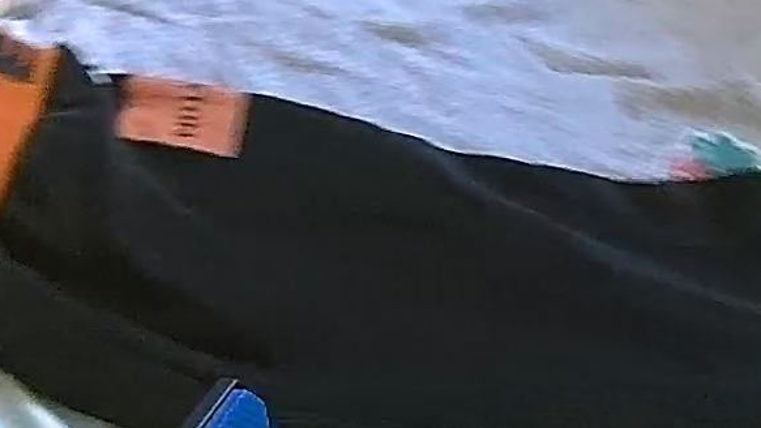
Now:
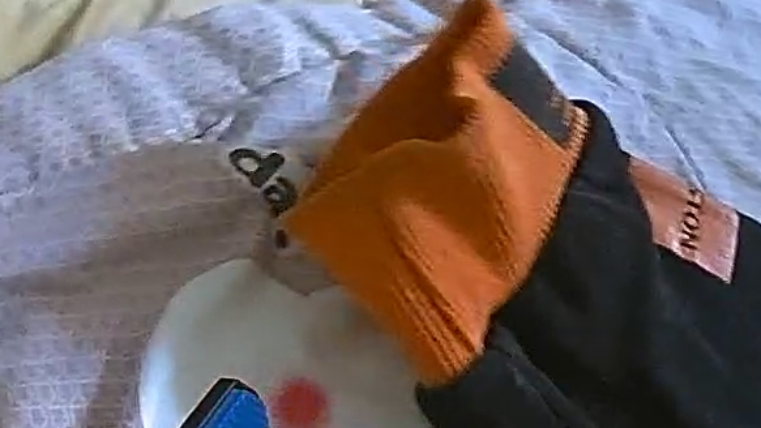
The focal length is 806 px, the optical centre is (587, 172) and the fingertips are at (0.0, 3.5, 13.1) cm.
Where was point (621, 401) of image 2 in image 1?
[93, 273]
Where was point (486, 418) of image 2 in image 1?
out of view
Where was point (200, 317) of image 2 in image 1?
out of view
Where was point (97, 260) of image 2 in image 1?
out of view
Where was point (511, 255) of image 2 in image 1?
out of view
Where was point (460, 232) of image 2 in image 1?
out of view
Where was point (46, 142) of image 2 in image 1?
out of view
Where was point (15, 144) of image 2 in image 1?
out of view
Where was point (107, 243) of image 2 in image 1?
out of view
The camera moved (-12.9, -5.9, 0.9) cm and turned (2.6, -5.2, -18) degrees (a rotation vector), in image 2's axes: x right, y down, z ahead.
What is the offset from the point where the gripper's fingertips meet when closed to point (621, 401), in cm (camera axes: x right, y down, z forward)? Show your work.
Same point in image 1: (93, 273)
Lens distortion: too large to triangulate
Depth by eye ≈ 19.0 cm
Right of the camera = (x - centre x) · depth / focal length = (621 - 587) · 19.0 / 806 = 0.8 cm
Down from the camera = (y - centre y) · depth / focal length = (401 - 172) · 19.0 / 806 = 5.4 cm
Offset = (right, down, depth) - fingertips = (0.8, 5.4, 19.0) - (0.0, 3.5, 13.1) = (0.8, 1.9, 5.9) cm
Between the fingers? no
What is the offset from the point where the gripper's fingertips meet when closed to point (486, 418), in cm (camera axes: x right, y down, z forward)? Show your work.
Same point in image 1: out of view, so can't triangulate
Depth by eye ≈ 17.0 cm
Right of the camera ≈ -2.2 cm
Down from the camera ≈ 5.4 cm
Offset = (right, down, depth) - fingertips = (-2.2, 5.4, 17.0) - (0.0, 3.5, 13.1) = (-2.2, 1.9, 3.9) cm
Between the fingers? no
